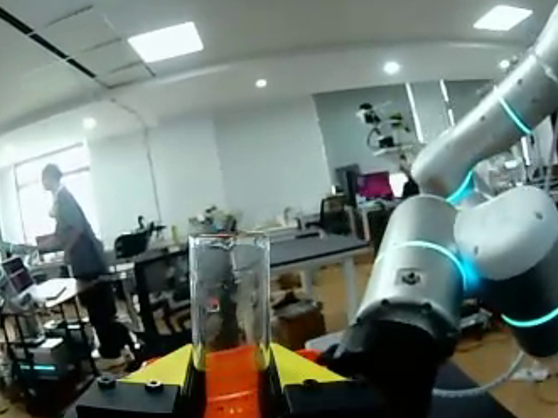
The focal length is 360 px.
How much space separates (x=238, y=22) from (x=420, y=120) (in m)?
3.770

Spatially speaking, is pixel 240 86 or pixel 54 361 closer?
pixel 54 361

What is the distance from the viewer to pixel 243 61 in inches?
143.74

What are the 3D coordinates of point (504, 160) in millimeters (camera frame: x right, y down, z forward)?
(3329, -698, 4459)

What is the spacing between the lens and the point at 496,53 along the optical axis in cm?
414.7

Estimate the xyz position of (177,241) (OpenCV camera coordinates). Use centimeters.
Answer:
(-120.7, 39.7, 416.9)

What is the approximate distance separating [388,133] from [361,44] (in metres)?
2.015

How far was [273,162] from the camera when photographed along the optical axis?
509.4 cm

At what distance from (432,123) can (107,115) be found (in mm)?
4979

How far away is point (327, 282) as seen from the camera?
3.980 metres

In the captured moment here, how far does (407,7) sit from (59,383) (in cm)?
442.0

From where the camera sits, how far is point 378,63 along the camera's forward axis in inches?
170.77

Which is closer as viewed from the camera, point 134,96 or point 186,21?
point 186,21

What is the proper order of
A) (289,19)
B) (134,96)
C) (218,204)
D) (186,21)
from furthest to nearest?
(218,204)
(134,96)
(289,19)
(186,21)

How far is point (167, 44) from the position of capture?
290.9cm

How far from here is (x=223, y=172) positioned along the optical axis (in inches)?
196.56

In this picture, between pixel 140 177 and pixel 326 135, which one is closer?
pixel 140 177

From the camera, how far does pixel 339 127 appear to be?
5297 millimetres

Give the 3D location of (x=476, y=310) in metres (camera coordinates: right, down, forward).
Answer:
(1.368, 0.676, 2.117)

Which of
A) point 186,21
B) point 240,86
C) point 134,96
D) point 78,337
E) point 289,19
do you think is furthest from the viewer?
point 240,86

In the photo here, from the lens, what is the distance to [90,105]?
3589mm

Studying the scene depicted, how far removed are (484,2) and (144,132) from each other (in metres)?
4.695

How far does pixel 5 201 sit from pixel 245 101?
13.800ft
